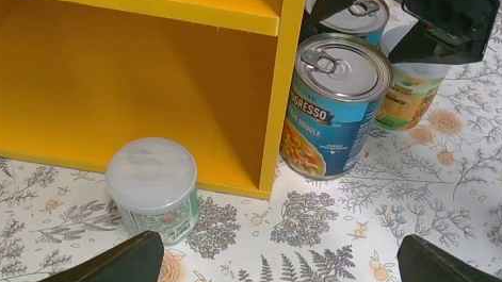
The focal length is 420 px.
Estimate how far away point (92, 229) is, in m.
0.360
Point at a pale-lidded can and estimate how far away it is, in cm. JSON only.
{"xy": [341, 76], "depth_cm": 34.8}
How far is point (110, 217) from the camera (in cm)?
36.8
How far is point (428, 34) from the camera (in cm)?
29.7
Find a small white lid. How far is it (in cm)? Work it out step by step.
Location: (151, 172)
Endpoints: (106, 175), (196, 175)
Apparent size = 196 - 106 = 90 px
True size ≈ 6.7 cm
Depth = focal length * true size / apparent size = 420 * 6.7 / 90 = 31.3 cm
